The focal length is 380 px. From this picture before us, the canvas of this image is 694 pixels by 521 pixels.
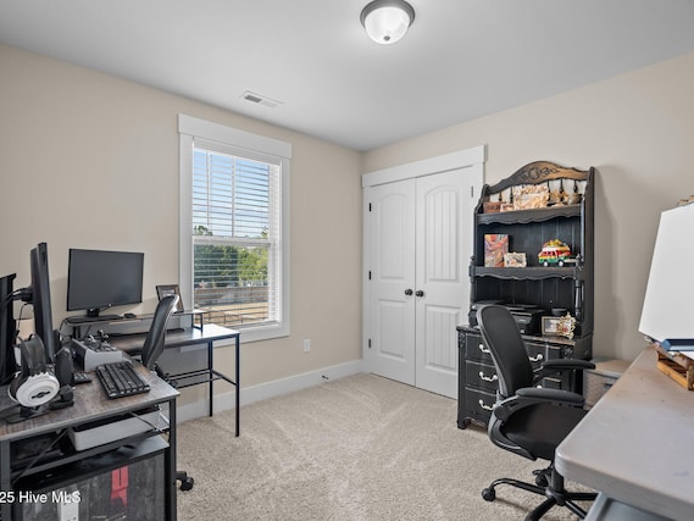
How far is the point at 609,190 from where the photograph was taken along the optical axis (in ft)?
8.68

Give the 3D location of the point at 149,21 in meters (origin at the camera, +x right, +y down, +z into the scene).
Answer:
(-1.07, -1.30, 2.09)

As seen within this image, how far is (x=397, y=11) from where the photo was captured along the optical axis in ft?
6.21

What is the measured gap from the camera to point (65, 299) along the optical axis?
2522mm

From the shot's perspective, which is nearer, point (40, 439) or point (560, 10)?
point (40, 439)

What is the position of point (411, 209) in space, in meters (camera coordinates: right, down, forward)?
(0.67, -0.53, 3.90)

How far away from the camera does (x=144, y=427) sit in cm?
158

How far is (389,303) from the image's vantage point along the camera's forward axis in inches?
163

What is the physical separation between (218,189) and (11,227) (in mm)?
1393

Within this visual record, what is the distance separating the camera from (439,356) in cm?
366

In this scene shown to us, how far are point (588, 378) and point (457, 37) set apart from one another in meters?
2.20

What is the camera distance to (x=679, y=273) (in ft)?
4.85

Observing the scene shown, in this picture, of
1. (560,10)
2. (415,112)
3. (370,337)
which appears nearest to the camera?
(560,10)

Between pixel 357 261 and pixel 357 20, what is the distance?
8.83 ft

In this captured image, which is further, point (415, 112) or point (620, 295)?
point (415, 112)

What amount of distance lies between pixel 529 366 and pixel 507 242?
51.8 inches

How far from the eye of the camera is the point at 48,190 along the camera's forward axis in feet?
8.17

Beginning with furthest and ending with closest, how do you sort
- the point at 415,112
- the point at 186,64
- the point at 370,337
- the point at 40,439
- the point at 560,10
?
the point at 370,337
the point at 415,112
the point at 186,64
the point at 560,10
the point at 40,439

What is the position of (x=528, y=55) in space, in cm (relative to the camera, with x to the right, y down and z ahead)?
(114, -128, 234)

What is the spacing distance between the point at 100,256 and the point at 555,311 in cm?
314

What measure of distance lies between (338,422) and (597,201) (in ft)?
8.40

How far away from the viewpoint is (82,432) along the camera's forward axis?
143cm

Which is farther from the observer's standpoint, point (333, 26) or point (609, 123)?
point (609, 123)
